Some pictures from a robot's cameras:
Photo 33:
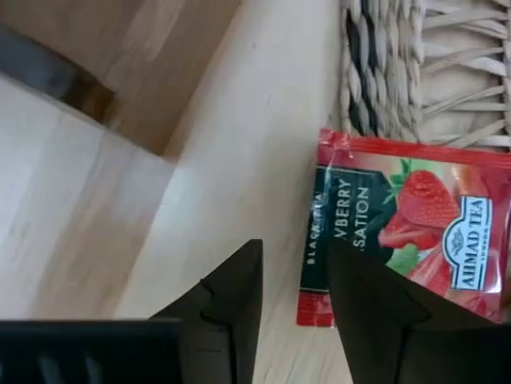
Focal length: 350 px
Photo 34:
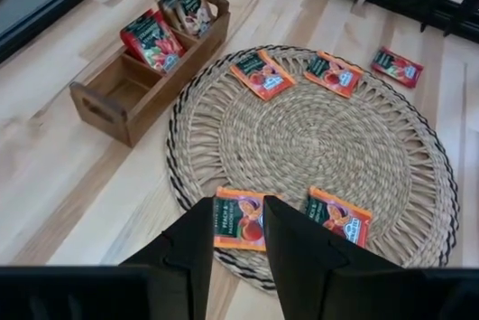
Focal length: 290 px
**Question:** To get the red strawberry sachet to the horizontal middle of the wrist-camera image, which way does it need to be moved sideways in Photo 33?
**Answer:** left

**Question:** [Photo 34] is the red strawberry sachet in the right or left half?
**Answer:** left

